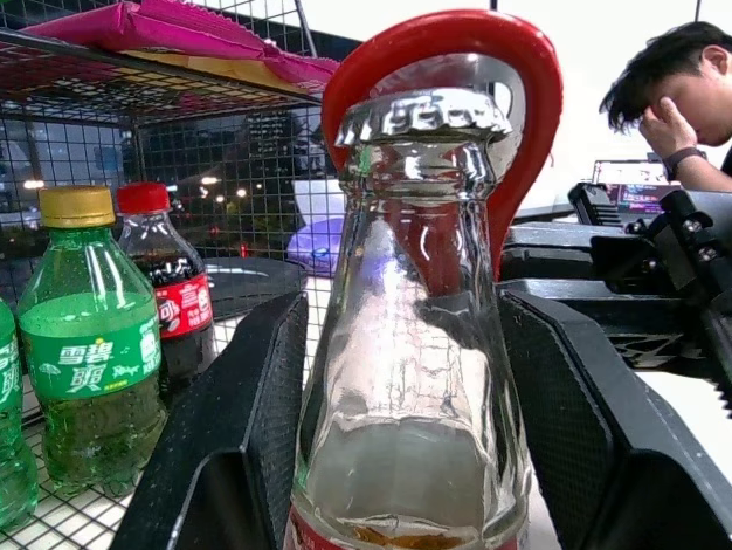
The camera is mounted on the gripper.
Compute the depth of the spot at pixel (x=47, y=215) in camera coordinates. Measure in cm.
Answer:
21.0 cm
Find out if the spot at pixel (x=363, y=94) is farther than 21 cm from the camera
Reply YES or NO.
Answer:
NO
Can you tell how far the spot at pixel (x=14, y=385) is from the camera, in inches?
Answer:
8.4 in
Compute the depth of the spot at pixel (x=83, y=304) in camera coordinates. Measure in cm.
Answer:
21.6 cm
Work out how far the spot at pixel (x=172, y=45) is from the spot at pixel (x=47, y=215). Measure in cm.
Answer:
10.2 cm
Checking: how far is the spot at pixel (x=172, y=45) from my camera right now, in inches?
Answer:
6.8 in
